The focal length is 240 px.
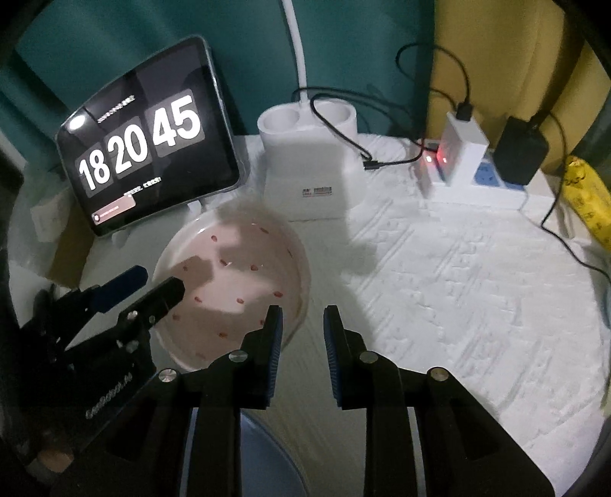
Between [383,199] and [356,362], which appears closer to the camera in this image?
[356,362]

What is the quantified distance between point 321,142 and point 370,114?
3.80 inches

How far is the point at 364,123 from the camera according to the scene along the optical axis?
0.793 ft

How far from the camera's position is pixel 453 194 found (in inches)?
7.49

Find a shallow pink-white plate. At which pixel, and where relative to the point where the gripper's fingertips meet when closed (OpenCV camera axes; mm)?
(236,275), offset (-61, -13, 77)

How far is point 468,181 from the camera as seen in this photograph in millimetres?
172

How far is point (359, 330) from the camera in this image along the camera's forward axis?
0.172 meters

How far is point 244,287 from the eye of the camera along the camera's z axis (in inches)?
7.91

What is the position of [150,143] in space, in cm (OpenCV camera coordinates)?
(-16.5, -11.5, 19.7)

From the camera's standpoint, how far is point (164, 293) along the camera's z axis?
0.131 meters

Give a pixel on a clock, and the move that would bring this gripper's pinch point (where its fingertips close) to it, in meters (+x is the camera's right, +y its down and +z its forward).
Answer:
(149, 153), offset (-0.170, -0.143, 0.073)

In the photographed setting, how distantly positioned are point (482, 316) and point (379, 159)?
19.2 centimetres

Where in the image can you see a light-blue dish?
(267, 458)

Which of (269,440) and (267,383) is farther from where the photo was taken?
(269,440)

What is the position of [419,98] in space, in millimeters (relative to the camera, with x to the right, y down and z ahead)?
(138, -178, 209)

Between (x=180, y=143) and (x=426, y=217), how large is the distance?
0.259 meters

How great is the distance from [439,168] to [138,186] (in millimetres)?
329

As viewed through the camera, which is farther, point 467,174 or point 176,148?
point 176,148

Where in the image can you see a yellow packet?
(588,198)

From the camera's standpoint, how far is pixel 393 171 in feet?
0.761

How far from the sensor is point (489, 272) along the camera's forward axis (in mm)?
167
